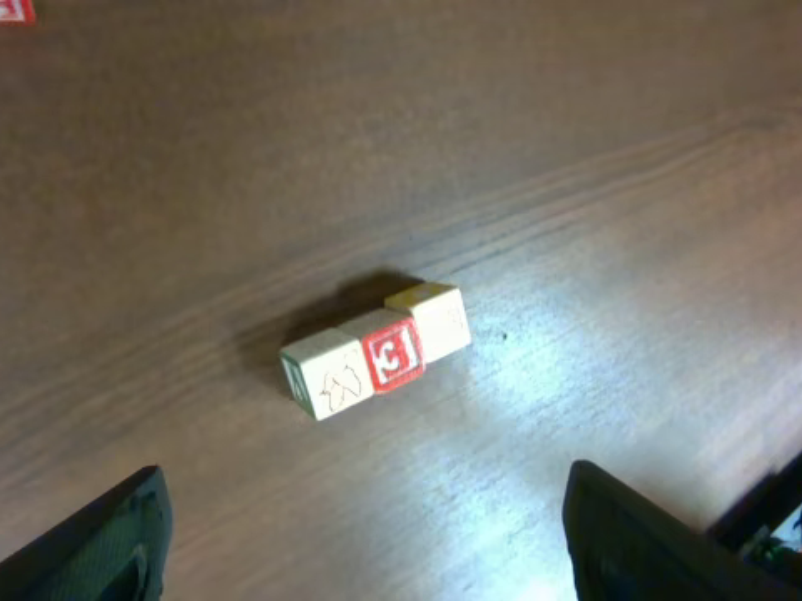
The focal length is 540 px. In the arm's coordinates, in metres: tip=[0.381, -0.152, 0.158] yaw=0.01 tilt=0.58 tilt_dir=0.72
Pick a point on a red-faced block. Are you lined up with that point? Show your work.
Red-faced block: pixel (386, 331)
Spot straight below the gripper: (203, 343)
Error right in the picture ≈ 0.079 m
Error up in the picture ≈ 0.005 m
Picture right, in the arm's axes = (cos(yaw), sin(yaw)) = (cos(0.01), sin(0.01)) = (1.000, 0.010)
Picture up, in the arm's axes = (-sin(yaw), cos(yaw)) = (-0.010, 1.000)
Move = error right * picture right + error up * picture up = 0.079 * (1.000, 0.010) + 0.005 * (-0.010, 1.000) = (0.079, 0.006) m
Target = tip + move = (0.381, -0.152) + (0.079, 0.006) = (0.460, -0.146) m
Length of the move = sqrt(0.079^2 + 0.006^2) = 0.079 m
Lined up (within 0.02 m)? 0.079 >= 0.02, so no
